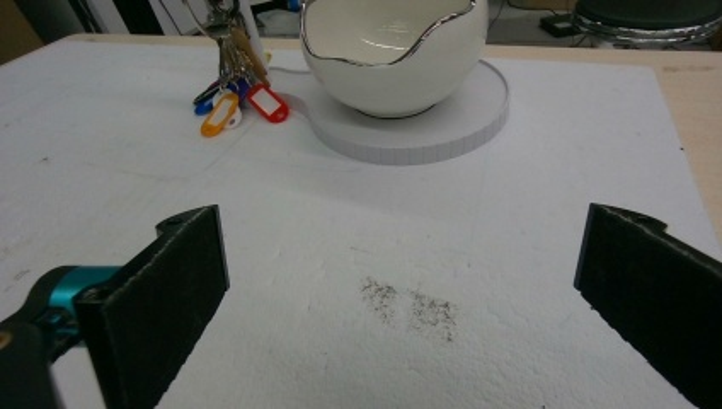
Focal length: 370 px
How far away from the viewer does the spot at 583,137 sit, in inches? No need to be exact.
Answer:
Its depth is about 11 inches.
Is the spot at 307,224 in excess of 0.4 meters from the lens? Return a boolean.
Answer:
False
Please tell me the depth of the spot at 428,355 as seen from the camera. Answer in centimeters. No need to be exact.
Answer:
Depth: 17 centimeters.
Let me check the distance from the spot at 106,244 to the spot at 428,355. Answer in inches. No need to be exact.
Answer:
About 8 inches.
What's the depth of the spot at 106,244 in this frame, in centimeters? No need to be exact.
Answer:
About 24 centimeters from the camera.
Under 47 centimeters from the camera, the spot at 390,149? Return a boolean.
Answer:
True
